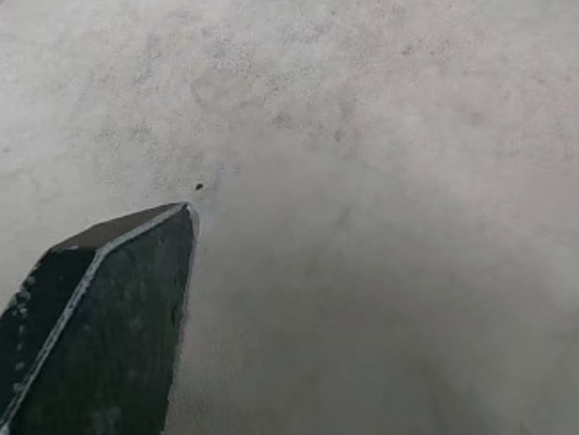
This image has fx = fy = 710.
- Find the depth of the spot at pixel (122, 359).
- 3.0 inches
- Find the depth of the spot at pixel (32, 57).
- 5.0 inches
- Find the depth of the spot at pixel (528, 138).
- 4.3 inches
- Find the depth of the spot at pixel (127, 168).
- 4.5 inches
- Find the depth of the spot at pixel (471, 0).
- 4.9 inches
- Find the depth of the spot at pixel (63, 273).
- 2.9 inches
